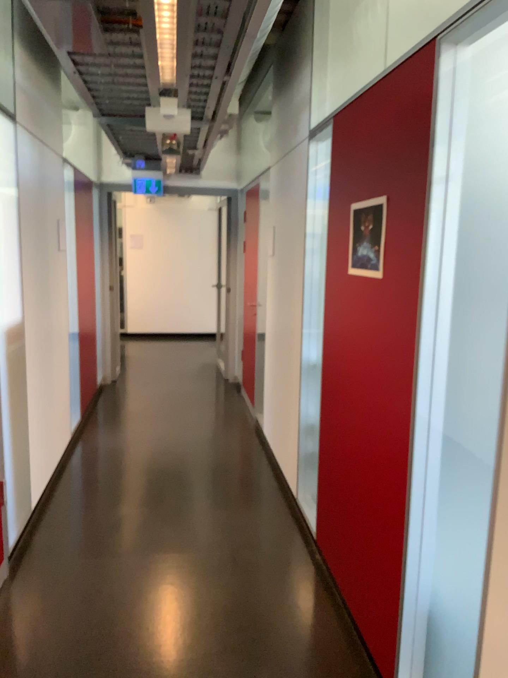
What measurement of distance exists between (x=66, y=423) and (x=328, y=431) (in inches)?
92.4

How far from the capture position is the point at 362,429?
2205 millimetres

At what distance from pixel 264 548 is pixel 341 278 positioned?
59.6 inches

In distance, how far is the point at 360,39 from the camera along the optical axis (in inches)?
122

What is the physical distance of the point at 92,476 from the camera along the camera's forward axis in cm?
381

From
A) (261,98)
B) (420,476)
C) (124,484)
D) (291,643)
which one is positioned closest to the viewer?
(420,476)

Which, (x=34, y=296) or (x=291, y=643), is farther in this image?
(x=34, y=296)

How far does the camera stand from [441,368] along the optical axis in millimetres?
1725

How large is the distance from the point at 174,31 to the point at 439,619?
205 cm

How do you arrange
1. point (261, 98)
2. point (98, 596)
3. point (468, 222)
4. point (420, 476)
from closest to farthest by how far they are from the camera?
point (468, 222) < point (420, 476) < point (98, 596) < point (261, 98)

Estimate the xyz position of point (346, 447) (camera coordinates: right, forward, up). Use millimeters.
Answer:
(394, 2389, -487)

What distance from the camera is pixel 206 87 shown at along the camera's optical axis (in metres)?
2.64

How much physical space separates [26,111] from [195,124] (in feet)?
3.25

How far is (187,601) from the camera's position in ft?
8.28

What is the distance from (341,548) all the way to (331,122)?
1.98 m

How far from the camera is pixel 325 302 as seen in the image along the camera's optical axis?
8.52 feet

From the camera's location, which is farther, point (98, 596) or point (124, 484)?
point (124, 484)

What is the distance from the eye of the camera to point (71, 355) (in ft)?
14.5

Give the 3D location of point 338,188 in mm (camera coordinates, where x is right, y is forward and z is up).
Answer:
(368, 2439, 615)

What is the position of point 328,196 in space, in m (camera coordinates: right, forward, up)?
(0.35, 2.63, 0.63)

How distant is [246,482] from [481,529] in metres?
2.45

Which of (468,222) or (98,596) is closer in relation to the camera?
(468,222)

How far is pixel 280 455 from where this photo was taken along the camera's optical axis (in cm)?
356
